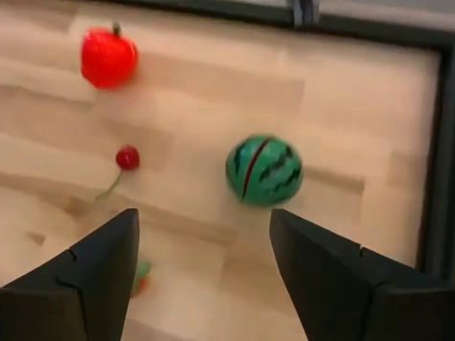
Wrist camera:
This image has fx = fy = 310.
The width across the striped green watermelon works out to 61 mm.
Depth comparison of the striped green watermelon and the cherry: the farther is the cherry.
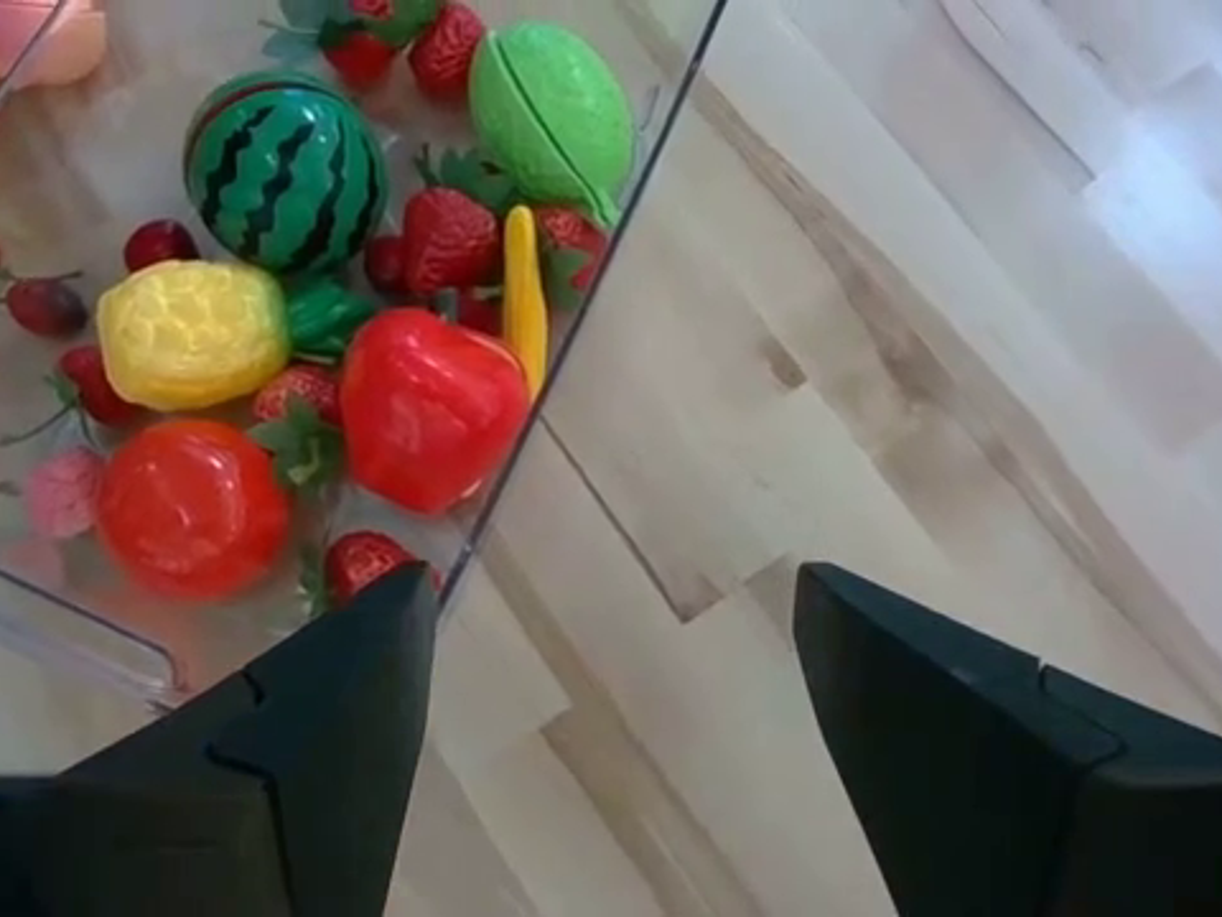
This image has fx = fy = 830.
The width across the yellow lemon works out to 54 mm.
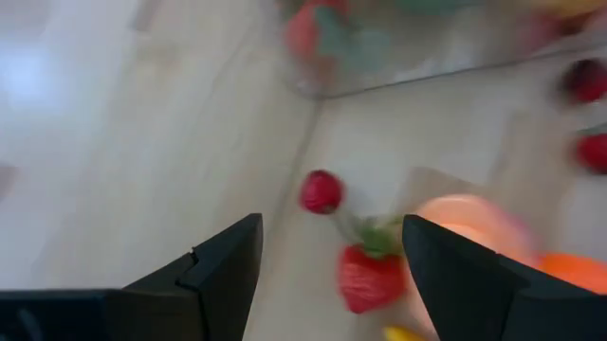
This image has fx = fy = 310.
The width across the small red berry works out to 20 mm.
